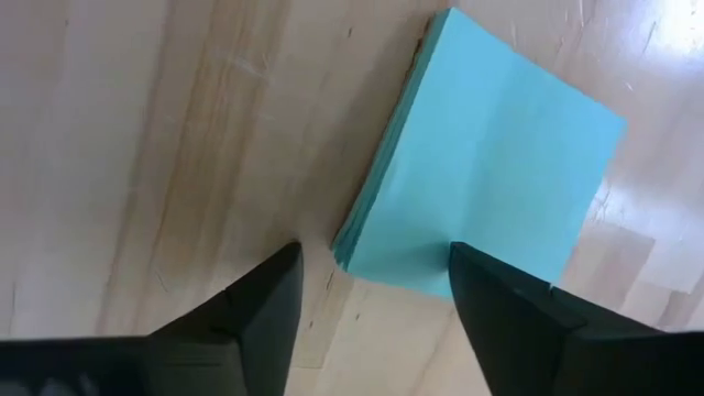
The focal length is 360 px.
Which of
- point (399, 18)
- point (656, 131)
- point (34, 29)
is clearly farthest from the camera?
point (656, 131)

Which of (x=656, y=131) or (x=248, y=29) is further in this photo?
(x=656, y=131)

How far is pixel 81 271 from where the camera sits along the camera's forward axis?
0.088 metres

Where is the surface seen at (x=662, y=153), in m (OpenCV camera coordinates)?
(0.122, -0.016, 0.138)

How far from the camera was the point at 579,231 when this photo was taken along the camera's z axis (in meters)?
0.127

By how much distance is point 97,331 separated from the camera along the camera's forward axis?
0.307ft

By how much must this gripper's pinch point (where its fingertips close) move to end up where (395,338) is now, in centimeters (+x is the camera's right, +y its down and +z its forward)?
(0.5, 3.1, 1.6)

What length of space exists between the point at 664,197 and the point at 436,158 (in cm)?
11.5

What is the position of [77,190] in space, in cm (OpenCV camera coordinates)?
(-6.4, -0.1, 8.3)

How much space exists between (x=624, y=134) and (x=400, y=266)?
0.320 ft

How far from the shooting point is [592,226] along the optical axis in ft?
0.453

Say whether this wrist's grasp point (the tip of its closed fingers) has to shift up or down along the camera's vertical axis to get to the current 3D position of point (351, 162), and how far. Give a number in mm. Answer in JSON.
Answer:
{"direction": "up", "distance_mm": 28}

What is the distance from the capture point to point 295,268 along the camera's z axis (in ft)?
0.301

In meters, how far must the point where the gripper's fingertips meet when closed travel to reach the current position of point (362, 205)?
0.019

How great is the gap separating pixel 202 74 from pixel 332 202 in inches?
1.83

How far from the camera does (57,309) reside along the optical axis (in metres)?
0.089

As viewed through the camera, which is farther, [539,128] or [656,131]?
[656,131]

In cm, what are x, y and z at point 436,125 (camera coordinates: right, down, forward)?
(2.4, -1.9, 9.8)

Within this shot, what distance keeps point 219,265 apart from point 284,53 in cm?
5.9

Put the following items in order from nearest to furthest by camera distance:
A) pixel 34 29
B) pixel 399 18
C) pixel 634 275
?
1. pixel 34 29
2. pixel 399 18
3. pixel 634 275

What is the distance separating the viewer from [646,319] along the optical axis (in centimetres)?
16.8

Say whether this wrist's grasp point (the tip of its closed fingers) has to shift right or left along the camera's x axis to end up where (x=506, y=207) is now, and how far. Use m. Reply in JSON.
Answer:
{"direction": "right", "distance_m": 0.039}

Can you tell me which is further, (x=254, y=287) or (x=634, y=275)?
(x=634, y=275)

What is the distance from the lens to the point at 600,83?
0.119 meters

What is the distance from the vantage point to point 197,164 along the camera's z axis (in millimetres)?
89

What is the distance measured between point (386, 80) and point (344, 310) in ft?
0.234

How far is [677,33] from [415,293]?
0.415ft
